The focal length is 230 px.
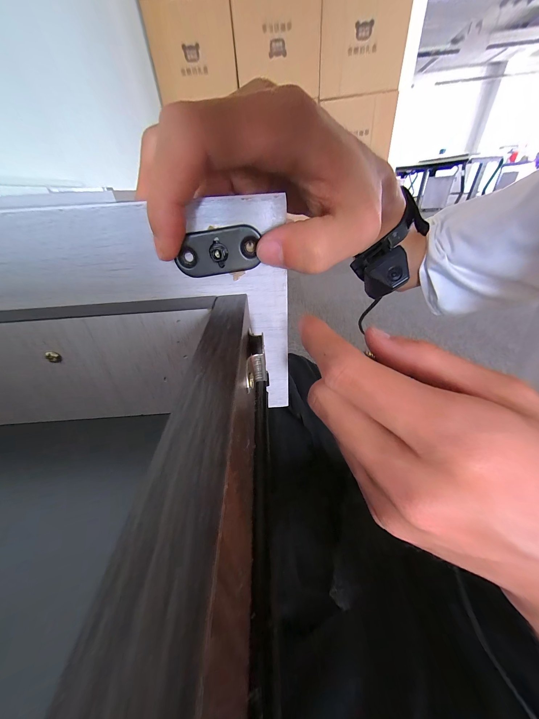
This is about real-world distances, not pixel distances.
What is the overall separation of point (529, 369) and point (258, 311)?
31.9 cm

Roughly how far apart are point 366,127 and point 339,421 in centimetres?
261.3

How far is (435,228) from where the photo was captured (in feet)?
0.900

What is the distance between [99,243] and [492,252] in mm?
340

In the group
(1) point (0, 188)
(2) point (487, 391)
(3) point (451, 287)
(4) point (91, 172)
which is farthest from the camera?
(4) point (91, 172)

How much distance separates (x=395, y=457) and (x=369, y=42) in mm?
2764

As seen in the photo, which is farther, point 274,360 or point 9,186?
point 9,186

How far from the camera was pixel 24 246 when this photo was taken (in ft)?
0.348

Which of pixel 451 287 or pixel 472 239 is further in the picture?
pixel 451 287

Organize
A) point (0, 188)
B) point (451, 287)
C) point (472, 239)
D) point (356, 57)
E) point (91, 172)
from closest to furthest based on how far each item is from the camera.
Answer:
point (472, 239)
point (451, 287)
point (0, 188)
point (91, 172)
point (356, 57)

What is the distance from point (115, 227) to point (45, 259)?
4.0 cm

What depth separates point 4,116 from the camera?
0.613 m

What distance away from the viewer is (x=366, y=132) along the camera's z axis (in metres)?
1.825

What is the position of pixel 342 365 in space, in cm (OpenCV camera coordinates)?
(2.7, 0.2, 8.7)

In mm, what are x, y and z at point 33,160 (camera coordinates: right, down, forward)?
(-758, -640, 742)

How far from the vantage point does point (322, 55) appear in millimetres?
1509

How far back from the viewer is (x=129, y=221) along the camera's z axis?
102 millimetres

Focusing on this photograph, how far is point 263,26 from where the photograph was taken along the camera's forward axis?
4.759ft

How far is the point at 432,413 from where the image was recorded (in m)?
0.072

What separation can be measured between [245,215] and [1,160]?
1186 millimetres

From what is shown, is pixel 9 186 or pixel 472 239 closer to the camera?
pixel 472 239

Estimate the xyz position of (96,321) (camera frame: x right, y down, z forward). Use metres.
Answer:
(-0.084, -0.018, 0.112)

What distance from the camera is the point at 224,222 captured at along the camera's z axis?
104 millimetres
